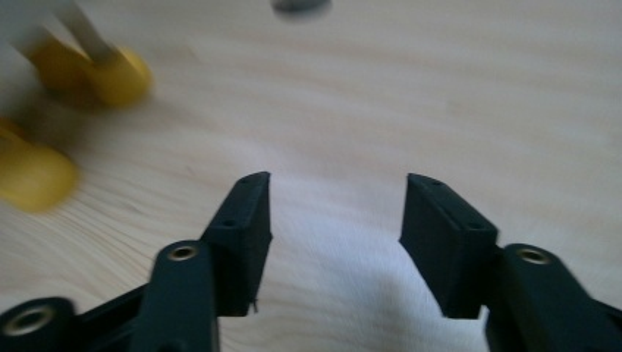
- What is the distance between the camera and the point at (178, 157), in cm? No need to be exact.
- 20 cm
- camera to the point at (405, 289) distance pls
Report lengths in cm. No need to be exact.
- 14 cm
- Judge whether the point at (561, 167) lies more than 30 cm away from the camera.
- No
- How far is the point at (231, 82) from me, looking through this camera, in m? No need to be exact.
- 0.24 m
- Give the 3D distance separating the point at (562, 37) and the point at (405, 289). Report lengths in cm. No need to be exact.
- 23 cm
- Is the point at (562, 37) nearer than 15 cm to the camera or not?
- No
